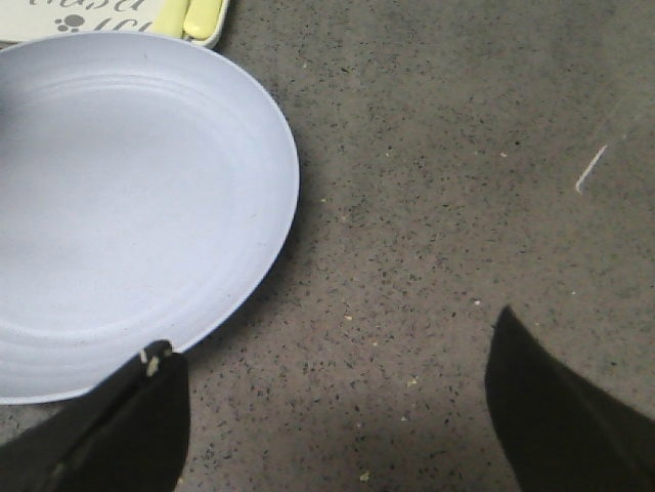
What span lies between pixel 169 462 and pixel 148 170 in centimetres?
22.1

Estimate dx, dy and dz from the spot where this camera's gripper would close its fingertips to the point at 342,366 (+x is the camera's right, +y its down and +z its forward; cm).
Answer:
(0.6, 3.2, 12.7)

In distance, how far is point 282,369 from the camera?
0.793ft

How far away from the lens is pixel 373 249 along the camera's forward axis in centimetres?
27.8

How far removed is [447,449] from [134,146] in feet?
0.783

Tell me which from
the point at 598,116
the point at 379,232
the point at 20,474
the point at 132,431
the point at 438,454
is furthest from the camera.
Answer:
the point at 598,116

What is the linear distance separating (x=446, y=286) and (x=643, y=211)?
13.4cm

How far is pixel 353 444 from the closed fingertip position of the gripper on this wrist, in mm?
126

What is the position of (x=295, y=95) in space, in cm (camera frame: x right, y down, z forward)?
(-1.9, -9.2, 33.7)

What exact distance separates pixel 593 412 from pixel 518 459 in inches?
1.08

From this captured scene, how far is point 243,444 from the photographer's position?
0.224 meters

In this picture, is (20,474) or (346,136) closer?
(20,474)

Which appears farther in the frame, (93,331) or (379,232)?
(379,232)

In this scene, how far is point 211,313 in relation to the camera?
9.32 inches

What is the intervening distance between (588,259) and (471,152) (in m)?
0.093

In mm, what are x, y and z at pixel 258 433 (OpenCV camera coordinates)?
(-29, 89, 226)

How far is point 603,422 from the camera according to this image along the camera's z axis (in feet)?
0.248

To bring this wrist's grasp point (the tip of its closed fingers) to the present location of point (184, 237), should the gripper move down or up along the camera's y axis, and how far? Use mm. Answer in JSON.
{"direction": "up", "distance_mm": 30}

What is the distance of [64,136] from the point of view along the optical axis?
30.7 cm

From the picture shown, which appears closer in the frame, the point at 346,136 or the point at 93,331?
the point at 93,331

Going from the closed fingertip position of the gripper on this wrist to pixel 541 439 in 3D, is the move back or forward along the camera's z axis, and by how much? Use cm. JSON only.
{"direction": "back", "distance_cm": 2.7}

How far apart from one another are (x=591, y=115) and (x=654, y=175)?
0.185 ft

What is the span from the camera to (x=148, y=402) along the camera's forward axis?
0.095m

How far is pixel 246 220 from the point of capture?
0.278m

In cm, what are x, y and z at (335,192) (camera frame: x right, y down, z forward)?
(0.6, -2.5, 29.8)

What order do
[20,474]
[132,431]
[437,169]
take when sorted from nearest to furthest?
[20,474], [132,431], [437,169]

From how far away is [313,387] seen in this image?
0.238 meters
